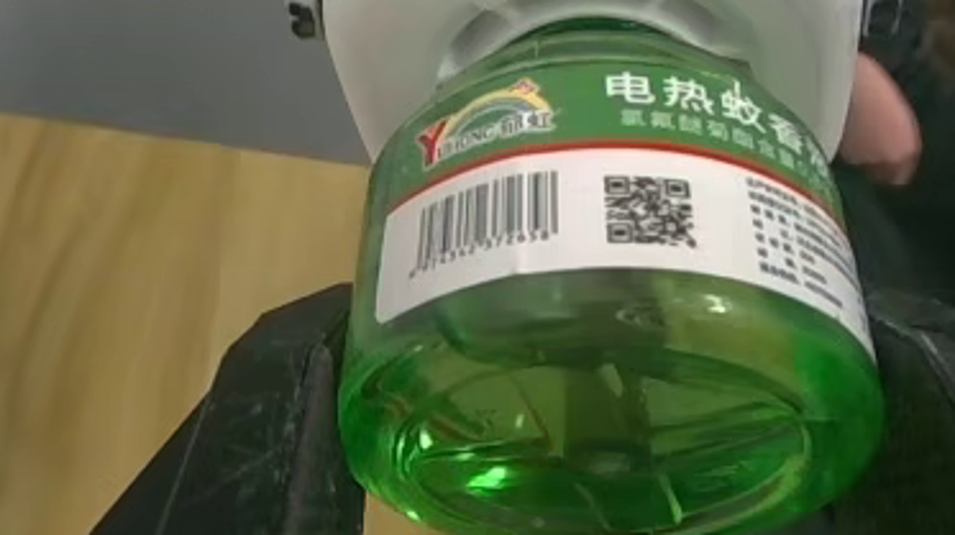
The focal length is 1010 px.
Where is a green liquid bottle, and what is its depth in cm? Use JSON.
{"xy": [613, 339], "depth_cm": 6.5}
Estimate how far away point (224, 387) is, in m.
0.07
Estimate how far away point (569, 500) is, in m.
0.08
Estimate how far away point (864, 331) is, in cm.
7.5
